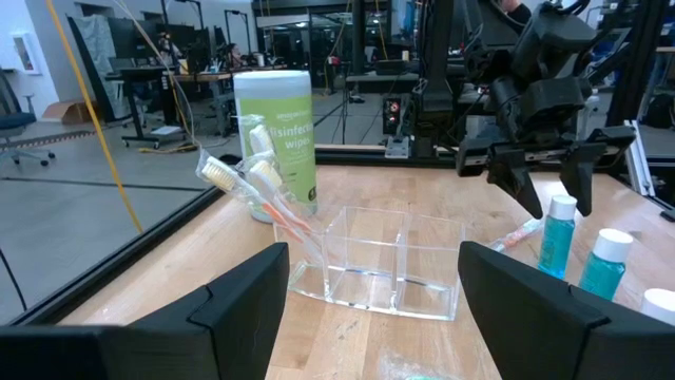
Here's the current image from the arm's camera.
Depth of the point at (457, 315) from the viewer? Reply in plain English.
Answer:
The range from the camera to the point at (457, 315) is 0.34 m.
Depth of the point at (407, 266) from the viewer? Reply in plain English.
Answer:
The range from the camera to the point at (407, 266) is 0.41 m.
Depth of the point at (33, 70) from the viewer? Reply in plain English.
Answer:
The range from the camera to the point at (33, 70) is 4.01 m.
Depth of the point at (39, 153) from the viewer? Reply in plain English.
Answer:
The range from the camera to the point at (39, 153) is 3.53 m.
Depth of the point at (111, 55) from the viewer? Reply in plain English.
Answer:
The range from the camera to the point at (111, 55) is 3.65 m.
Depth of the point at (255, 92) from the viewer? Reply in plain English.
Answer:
The range from the camera to the point at (255, 92) is 0.44 m.
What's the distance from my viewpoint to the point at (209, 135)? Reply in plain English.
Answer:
Relative to the camera, the point at (209, 135) sits at a depth of 4.04 m.
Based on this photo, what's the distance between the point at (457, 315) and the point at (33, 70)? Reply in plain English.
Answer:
Going straight from the point at (457, 315) to the point at (33, 70) covers 5.49 m.
